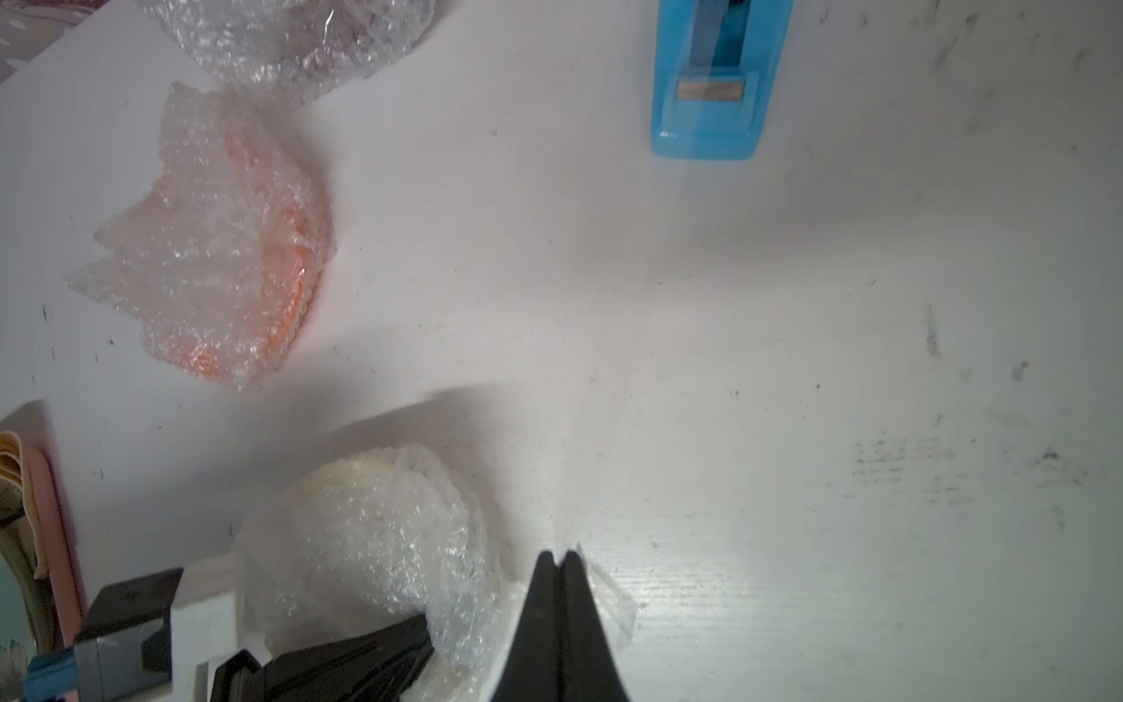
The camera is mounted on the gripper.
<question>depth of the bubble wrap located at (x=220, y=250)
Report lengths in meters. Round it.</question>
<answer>0.23</answer>
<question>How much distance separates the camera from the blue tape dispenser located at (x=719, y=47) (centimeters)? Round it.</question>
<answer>17</answer>
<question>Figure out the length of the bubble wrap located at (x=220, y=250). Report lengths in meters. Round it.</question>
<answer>0.17</answer>
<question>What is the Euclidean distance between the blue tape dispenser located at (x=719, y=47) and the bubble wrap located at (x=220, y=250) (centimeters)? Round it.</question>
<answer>28</answer>
